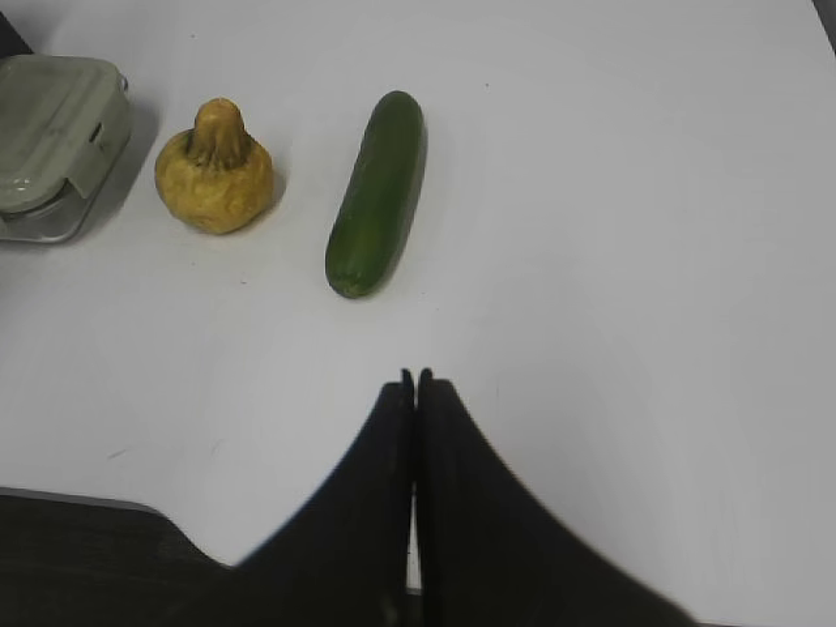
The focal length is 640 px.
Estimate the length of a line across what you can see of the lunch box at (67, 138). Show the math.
Real size ≈ 13.0 cm
Edge pixels: (67, 56), (67, 238)
Size in pixels = 238 − 56 = 182 px
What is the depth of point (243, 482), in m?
0.335
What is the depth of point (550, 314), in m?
0.388
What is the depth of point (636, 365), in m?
0.367
